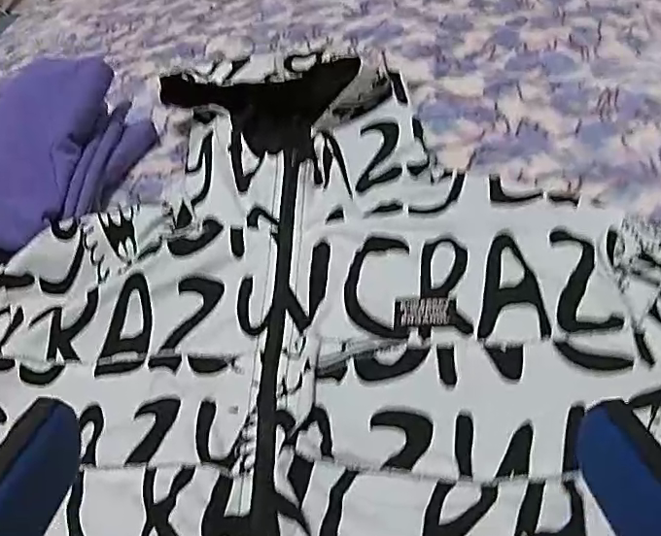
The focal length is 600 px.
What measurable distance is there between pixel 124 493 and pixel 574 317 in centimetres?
32.6

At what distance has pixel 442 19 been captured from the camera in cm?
77.4

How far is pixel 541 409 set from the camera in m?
0.348

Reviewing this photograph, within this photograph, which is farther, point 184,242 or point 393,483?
point 184,242

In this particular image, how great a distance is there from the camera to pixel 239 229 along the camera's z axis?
524 mm

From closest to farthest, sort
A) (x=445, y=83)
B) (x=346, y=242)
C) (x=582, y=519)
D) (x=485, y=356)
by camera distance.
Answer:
(x=582, y=519)
(x=485, y=356)
(x=346, y=242)
(x=445, y=83)

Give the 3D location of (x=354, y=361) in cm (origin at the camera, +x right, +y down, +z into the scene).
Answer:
(1.6, 6.5, 41.0)

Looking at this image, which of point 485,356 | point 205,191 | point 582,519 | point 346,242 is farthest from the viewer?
point 205,191

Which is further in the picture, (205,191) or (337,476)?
(205,191)

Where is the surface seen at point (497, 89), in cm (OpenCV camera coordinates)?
(18.7, -19.8, 62.9)

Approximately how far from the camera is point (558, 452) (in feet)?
1.051

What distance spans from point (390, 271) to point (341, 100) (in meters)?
0.222

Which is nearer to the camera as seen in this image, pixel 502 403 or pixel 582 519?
pixel 582 519

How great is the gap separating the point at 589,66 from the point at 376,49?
10.90 inches

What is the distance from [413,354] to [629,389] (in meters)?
0.148

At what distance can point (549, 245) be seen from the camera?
444 millimetres

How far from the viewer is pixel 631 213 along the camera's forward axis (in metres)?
0.460

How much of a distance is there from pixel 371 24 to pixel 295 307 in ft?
1.658

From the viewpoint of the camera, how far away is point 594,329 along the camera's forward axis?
37.8 centimetres

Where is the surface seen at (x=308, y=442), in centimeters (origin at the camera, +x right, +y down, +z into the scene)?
(-1.4, 10.9, 36.3)

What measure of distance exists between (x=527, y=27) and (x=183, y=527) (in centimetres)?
71.0

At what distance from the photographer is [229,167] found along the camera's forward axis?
1.895ft

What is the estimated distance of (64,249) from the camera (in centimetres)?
52.0
